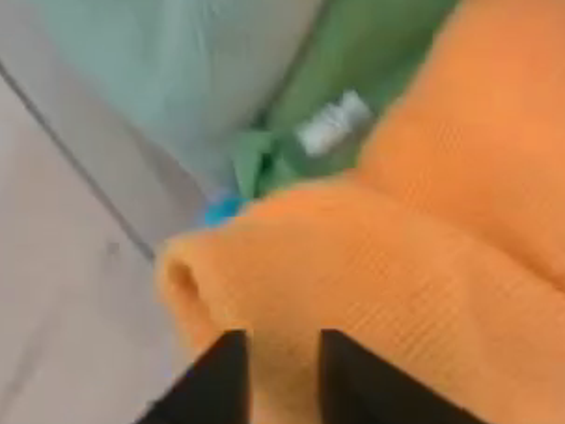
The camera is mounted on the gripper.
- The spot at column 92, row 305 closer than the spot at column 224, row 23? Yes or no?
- no
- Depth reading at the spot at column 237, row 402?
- 7.7 centimetres
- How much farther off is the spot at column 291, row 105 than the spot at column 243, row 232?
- 6.5 centimetres
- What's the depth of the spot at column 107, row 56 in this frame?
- 19.0 centimetres
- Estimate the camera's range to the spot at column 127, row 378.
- 23.9 centimetres
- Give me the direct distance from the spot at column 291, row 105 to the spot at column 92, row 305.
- 12.0 centimetres
